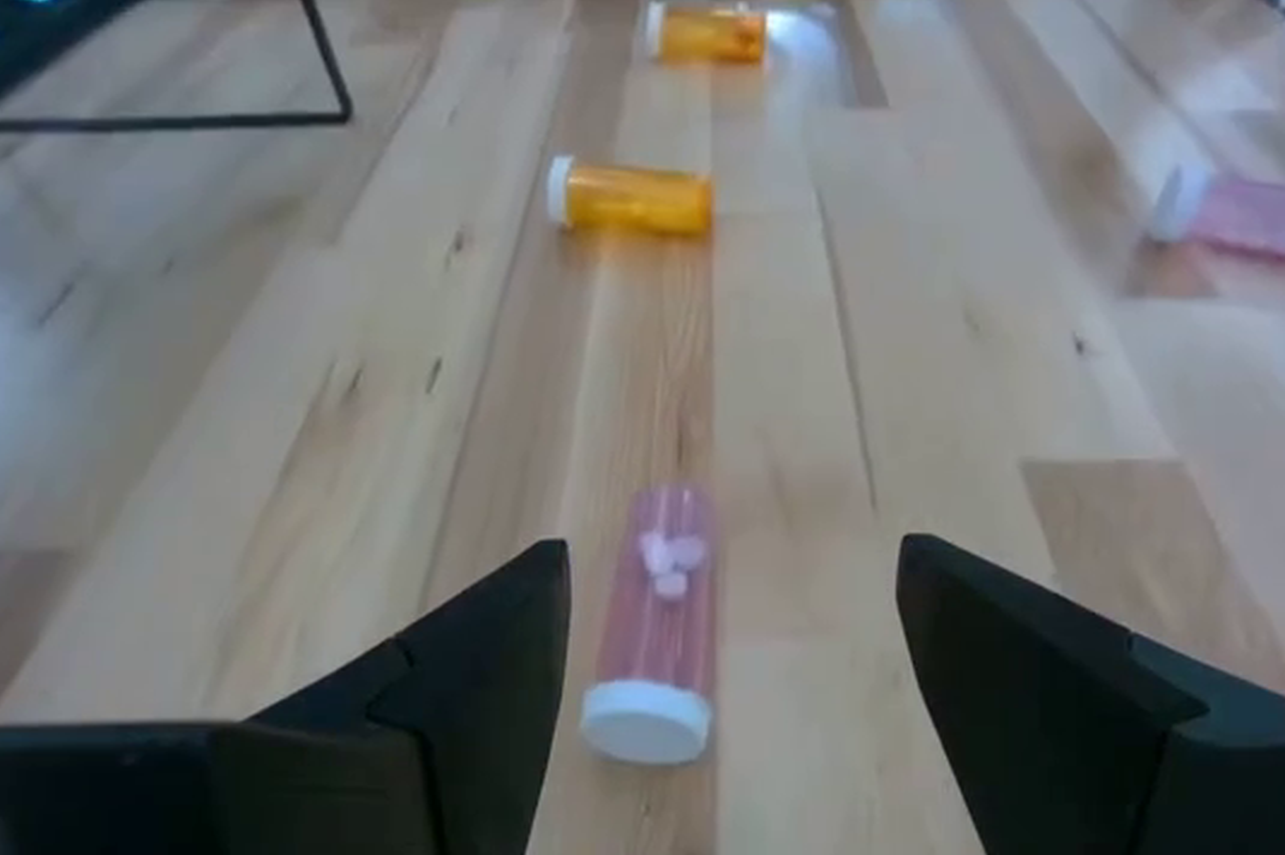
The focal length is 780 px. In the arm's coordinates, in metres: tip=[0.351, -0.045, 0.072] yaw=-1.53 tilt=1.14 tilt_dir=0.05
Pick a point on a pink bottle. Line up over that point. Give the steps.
Pink bottle: pixel (644, 726)
Spot straight below the gripper: (722, 793)
Error right in the image ~ -0.016 m
Error up in the image ~ 0.006 m
Image right, in the arm's axes = (cos(yaw), sin(yaw)) = (cos(-1.53), sin(-1.53)) = (0.041, -0.999)
Image up, in the arm's axes = (-sin(yaw), cos(yaw)) = (0.999, 0.041)
Move = error right * image right + error up * image up = -0.016 * (0.041, -0.999) + 0.006 * (0.999, 0.041) = (0.005, 0.016) m
Target = tip + move = (0.351, -0.045) + (0.005, 0.016) = (0.356, -0.029) m
Length of the move = sqrt(0.005**2 + 0.016**2) = 0.017 m
Lined up already (within 0.02 m)? 0.017 < 0.02, so yes
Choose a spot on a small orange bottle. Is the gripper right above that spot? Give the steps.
Small orange bottle: pixel (623, 198)
Spot straight below the gripper: (722, 793)
Error right in the image ~ -0.027 m
Error up in the image ~ 0.217 m
Image right, in the arm's axes = (cos(yaw), sin(yaw)) = (cos(-1.53), sin(-1.53)) = (0.041, -0.999)
Image up, in the arm's axes = (-sin(yaw), cos(yaw)) = (0.999, 0.041)
Move = error right * image right + error up * image up = -0.027 * (0.041, -0.999) + 0.217 * (0.999, 0.041) = (0.216, 0.036) m
Target = tip + move = (0.351, -0.045) + (0.216, 0.036) = (0.567, -0.009) m
Length of the move = sqrt(0.216**2 + 0.036**2) = 0.219 m
Lined up (within 0.02 m)? 0.219 >= 0.02, so no
